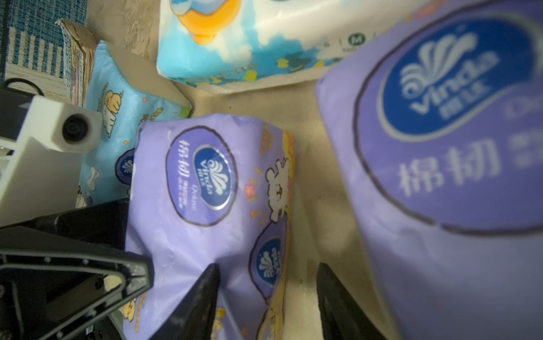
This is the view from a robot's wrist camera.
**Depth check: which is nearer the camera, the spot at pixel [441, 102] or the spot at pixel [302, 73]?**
the spot at pixel [441, 102]

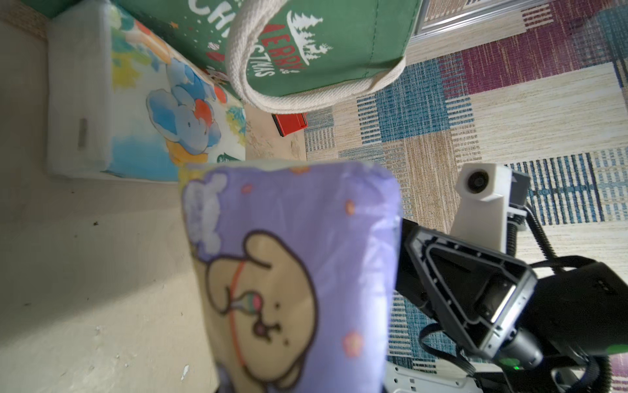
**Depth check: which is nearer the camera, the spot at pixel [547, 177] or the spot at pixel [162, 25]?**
the spot at pixel [162, 25]

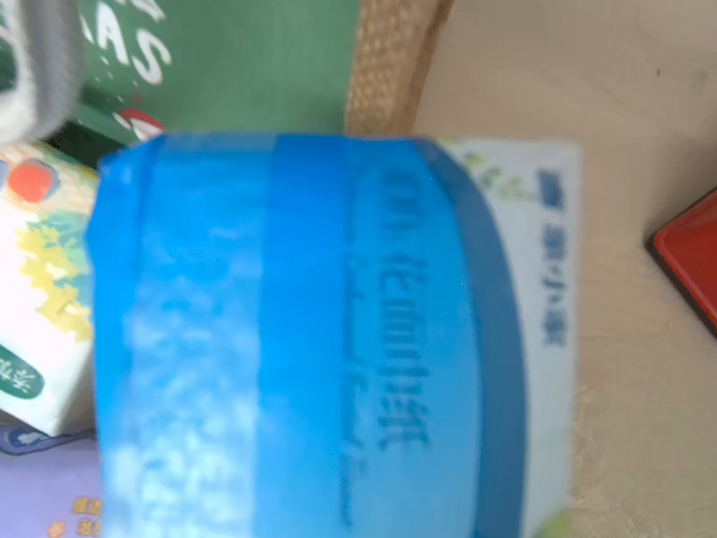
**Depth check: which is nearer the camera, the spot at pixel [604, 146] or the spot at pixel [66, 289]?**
the spot at pixel [66, 289]

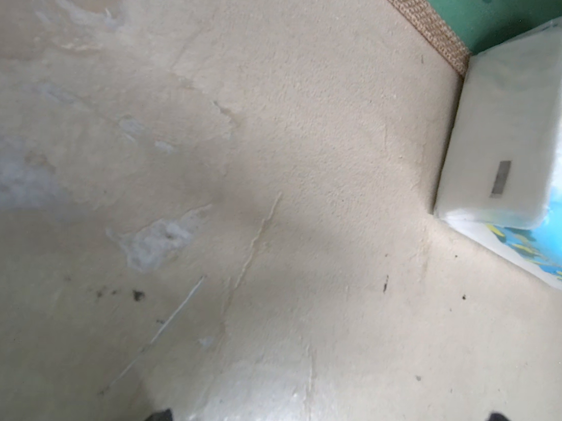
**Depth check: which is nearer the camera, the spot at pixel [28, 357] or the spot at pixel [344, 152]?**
the spot at pixel [28, 357]

